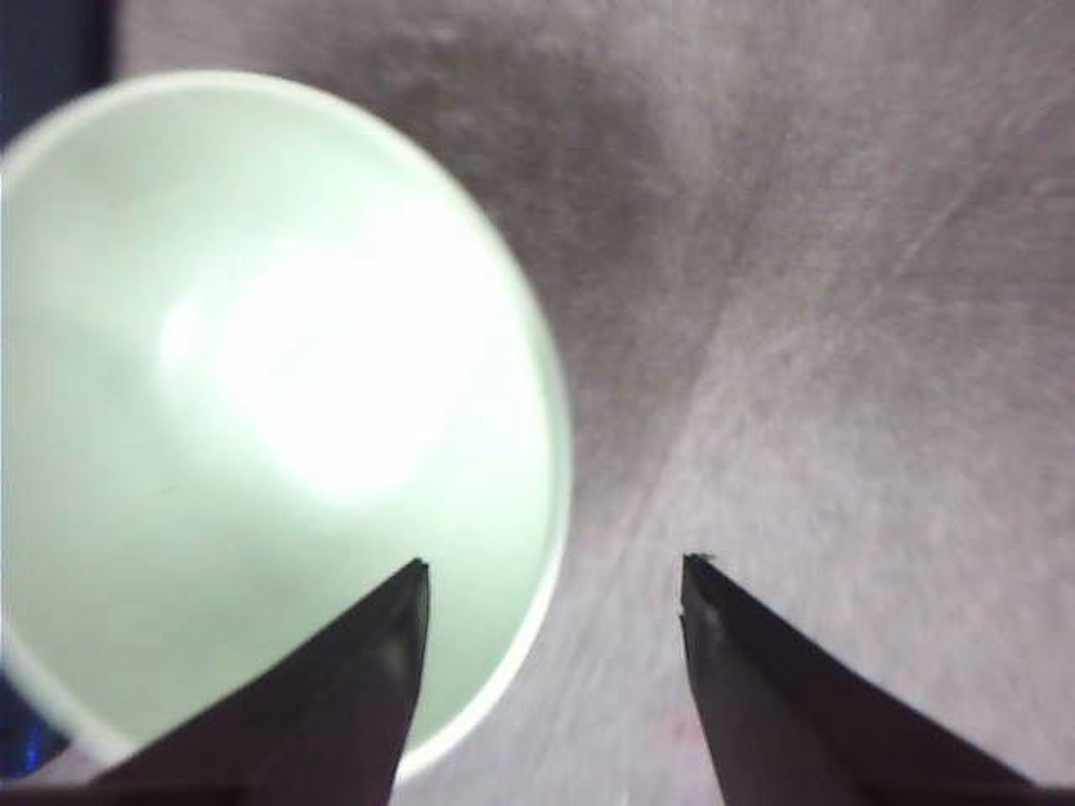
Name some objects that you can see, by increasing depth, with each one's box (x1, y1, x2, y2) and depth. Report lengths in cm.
1. dark blue object: [0, 0, 111, 144], 19.4 cm
2. dark blue object: [0, 675, 69, 781], 22.2 cm

